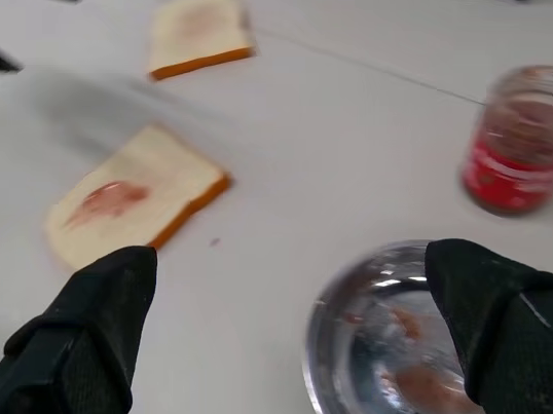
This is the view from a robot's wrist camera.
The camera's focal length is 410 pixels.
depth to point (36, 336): 62 mm
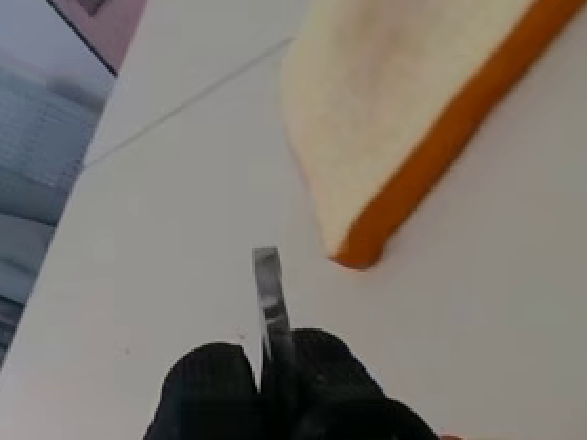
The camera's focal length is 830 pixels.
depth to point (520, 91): 230 mm
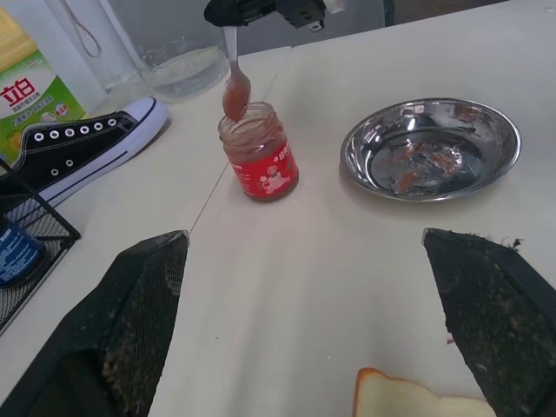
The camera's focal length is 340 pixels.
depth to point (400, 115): 333 mm
